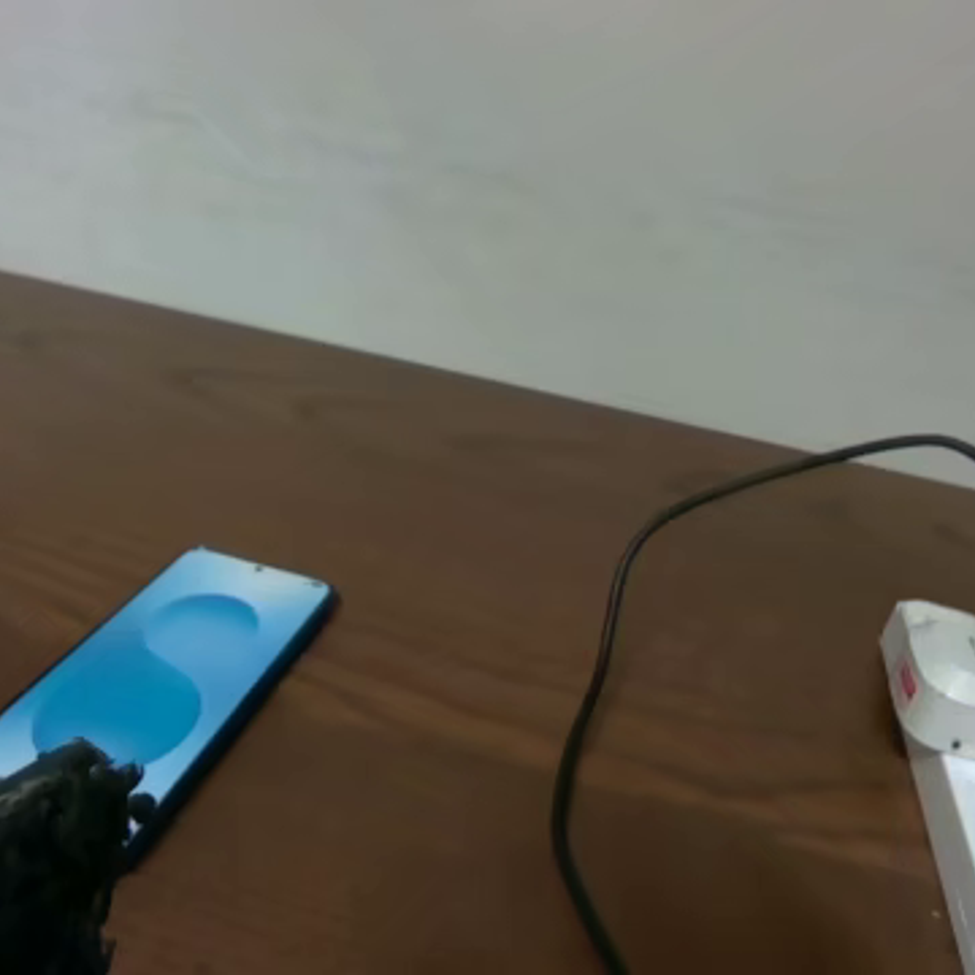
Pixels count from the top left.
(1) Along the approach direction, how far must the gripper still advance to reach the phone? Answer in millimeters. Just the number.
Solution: 187
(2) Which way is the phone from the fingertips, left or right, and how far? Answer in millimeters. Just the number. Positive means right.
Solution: -138
